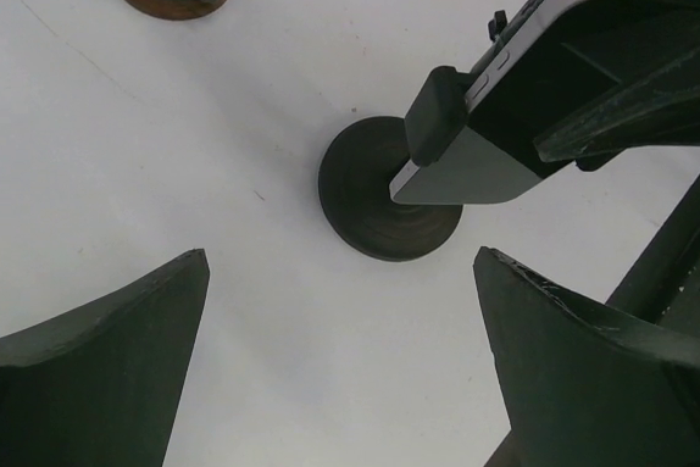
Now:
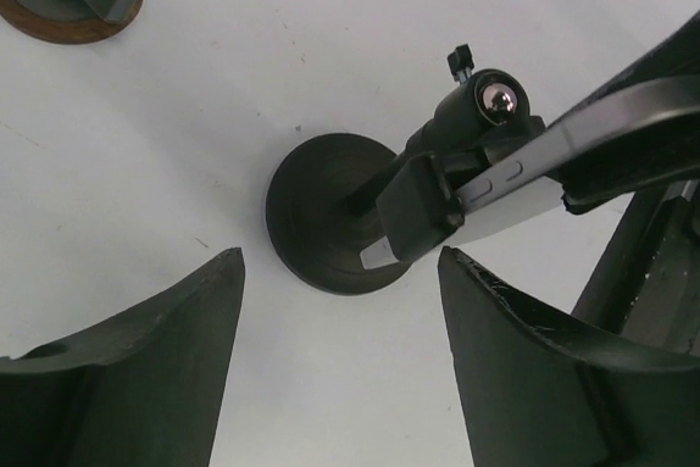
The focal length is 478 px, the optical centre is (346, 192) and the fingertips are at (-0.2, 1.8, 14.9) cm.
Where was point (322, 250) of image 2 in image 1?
[367, 216]
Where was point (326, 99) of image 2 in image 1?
[381, 87]
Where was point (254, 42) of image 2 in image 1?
[322, 32]
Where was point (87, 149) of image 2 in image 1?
[172, 106]
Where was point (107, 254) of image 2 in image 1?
[179, 194]
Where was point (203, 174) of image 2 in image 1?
[265, 139]
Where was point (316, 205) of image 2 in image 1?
[364, 176]
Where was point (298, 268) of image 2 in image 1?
[343, 230]
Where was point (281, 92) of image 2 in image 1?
[341, 76]
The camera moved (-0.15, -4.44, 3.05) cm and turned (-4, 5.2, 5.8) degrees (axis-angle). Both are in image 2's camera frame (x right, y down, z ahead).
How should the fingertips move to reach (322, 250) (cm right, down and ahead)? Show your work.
Same point in image 1: (367, 216)
Lens distortion: small
Corrected for the turn = (367, 216) rotated by (4, -5.2, -5.8) degrees = (324, 183)
Disparity in y = 183 - 250 = -67 px
Pixels from centre = 183 - 192 = -9 px
Depth = (focal length × move down - pixels from centre × move ahead) / disparity = (478 × (-4.44) - (-9) × 3.05) / (-67) = (-2122.32 - (-27.45)) / (-67) = -2094.87 / (-67) = 31.3 cm
Right of the camera = (x - centre x) × depth / focal length = (322 - 346) × 31.3 / 478 = -1.6 cm
Down from the camera = (y - centre y) × depth / focal length = (250 - 192) × 31.3 / 478 = 3.8 cm
Offset = (right, down, depth) - fingertips = (-1.6, 3.8, 31.3) - (-0.2, 1.8, 14.9) = (-1.4, 2.0, 16.4) cm
If I closed now, would that point be between the fingertips? no
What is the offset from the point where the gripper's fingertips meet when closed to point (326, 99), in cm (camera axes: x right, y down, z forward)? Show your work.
Same point in image 1: (381, 87)
Lens distortion: small
Corrected for the turn = (381, 87) rotated by (4, -5.2, -5.8) degrees = (325, 51)
Disparity in y = 51 - 99 = -48 px
Pixels from centre = 51 - 192 = -141 px
Depth = (focal length × move down - pixels from centre × move ahead) / disparity = (478 × (-4.44) - (-141) × 3.05) / (-48) = (-2122.32 - (-430.05)) / (-48) = -1692.27 / (-48) = 35.3 cm
Right of the camera = (x - centre x) × depth / focal length = (326 - 346) × 35.3 / 478 = -1.5 cm
Down from the camera = (y - centre y) × depth / focal length = (99 - 192) × 35.3 / 478 = -6.9 cm
Offset = (right, down, depth) - fingertips = (-1.5, -6.9, 35.3) - (-0.2, 1.8, 14.9) = (-1.3, -8.7, 20.4) cm
If I closed now, would that point be between the fingertips? no
